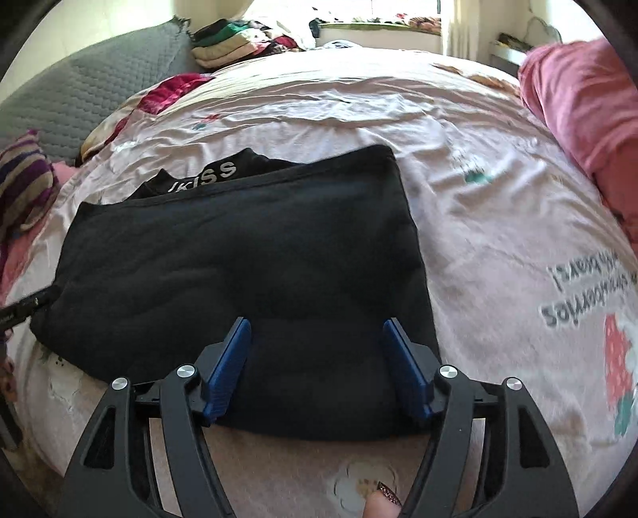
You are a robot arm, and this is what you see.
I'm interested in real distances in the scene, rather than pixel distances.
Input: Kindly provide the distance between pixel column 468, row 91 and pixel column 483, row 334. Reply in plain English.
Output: Best guess: 560 millimetres.
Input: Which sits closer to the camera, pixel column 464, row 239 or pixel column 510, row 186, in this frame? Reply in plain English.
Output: Pixel column 464, row 239 is closest.
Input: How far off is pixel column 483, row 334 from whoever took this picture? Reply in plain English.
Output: 111 millimetres or so.
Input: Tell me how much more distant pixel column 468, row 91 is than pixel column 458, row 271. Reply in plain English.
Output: Looks like 231 millimetres.
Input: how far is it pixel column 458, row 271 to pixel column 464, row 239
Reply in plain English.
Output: About 33 millimetres apart.
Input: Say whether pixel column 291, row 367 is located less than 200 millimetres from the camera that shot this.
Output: Yes
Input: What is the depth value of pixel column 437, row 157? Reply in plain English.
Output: 220 millimetres, roughly.
